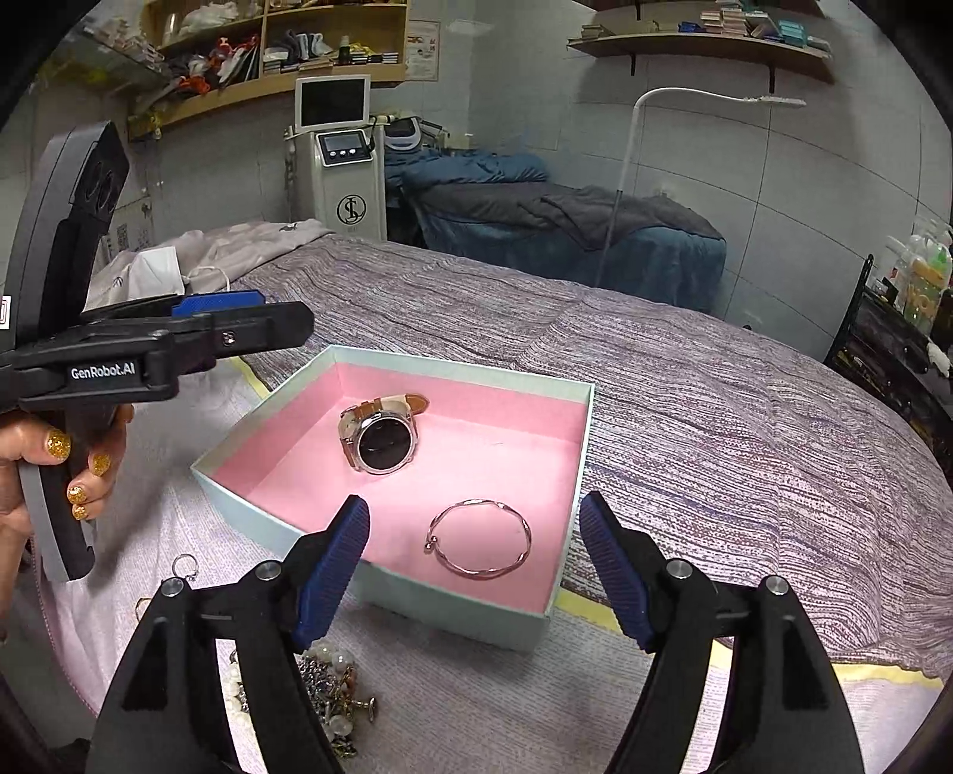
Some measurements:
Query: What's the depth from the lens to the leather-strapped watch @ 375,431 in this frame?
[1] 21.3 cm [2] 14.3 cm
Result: [1] 21.3 cm
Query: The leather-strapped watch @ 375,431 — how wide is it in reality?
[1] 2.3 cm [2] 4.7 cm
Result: [2] 4.7 cm
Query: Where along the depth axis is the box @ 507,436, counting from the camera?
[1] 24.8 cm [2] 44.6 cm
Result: [1] 24.8 cm
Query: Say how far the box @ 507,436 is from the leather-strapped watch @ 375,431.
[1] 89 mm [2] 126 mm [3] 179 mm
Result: [1] 89 mm
